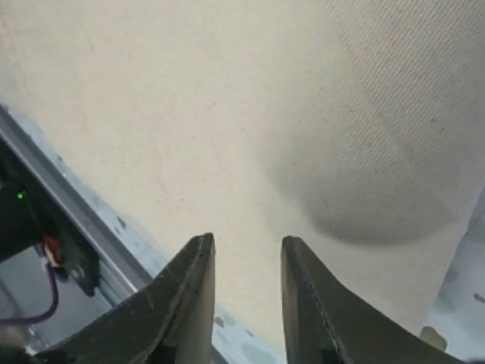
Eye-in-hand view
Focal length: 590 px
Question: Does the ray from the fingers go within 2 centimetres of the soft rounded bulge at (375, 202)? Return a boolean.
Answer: false

